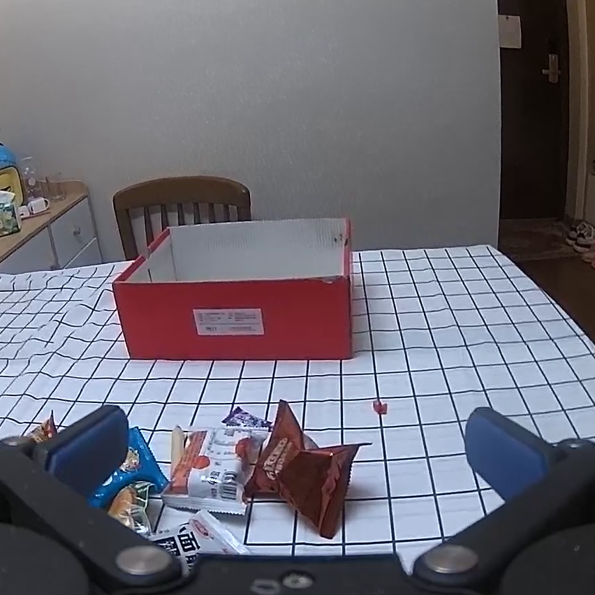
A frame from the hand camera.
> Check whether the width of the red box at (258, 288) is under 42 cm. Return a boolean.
true
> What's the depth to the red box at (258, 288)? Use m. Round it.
~0.56 m
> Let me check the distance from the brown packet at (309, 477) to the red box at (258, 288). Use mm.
~238 mm
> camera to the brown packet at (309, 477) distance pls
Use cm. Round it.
~37 cm
